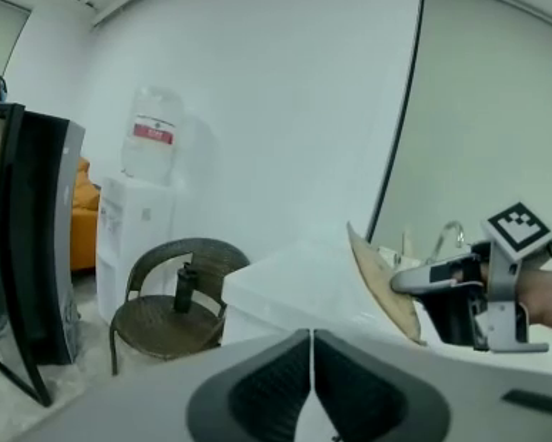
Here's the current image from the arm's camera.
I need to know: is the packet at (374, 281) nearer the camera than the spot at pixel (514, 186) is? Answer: yep
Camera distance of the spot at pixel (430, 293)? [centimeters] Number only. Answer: 20.1
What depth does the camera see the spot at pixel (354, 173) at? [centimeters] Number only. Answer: 78.5
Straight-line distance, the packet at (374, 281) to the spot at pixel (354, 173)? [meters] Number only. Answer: 0.621
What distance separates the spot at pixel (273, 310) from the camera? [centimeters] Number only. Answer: 37.2
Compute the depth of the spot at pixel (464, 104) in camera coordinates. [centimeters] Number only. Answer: 69.5
